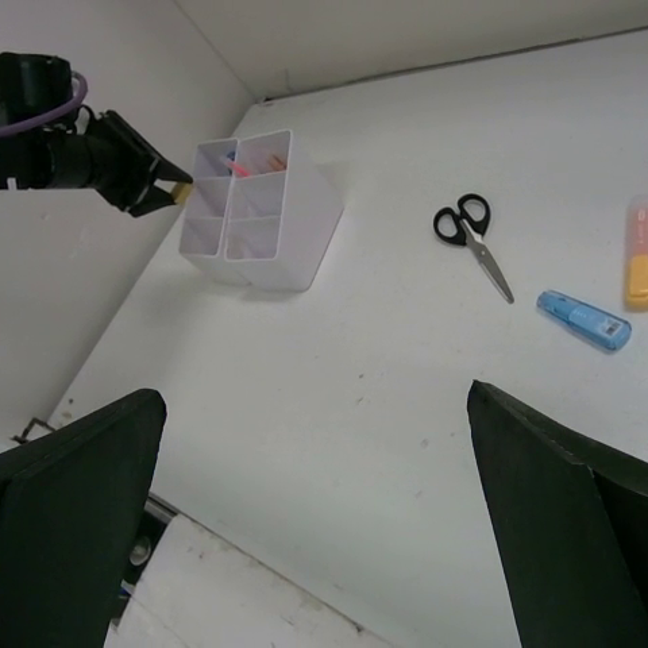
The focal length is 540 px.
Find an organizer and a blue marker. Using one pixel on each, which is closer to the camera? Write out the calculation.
Organizer: pixel (259, 228), depth: about 66.3 cm
Blue marker: pixel (605, 330), depth: about 43.6 cm
Depths: 43.6 < 66.3
Answer: blue marker
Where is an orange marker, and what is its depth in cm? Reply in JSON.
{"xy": [641, 273], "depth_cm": 44.3}
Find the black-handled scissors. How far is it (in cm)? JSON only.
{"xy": [467, 232], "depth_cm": 57.9}
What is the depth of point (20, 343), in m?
0.818
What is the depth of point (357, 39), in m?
0.841
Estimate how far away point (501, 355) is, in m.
0.489
